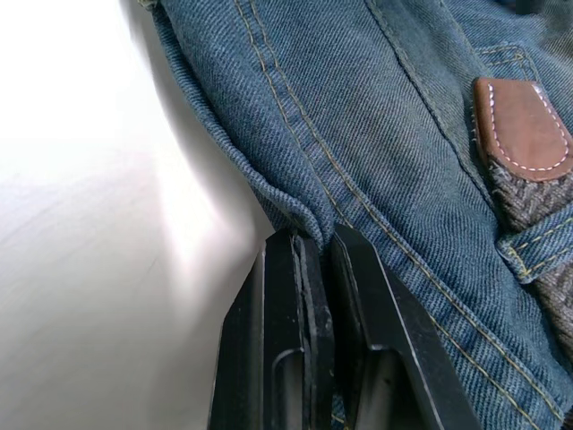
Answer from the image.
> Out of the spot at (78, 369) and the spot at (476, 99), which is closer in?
The spot at (78, 369)
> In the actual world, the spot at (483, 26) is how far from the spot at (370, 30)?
6.0 centimeters
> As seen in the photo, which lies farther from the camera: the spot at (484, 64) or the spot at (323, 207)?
The spot at (484, 64)
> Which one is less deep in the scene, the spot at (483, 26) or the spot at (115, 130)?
The spot at (115, 130)
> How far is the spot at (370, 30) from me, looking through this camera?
11.9 centimeters
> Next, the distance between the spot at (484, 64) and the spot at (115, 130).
13.6 centimeters
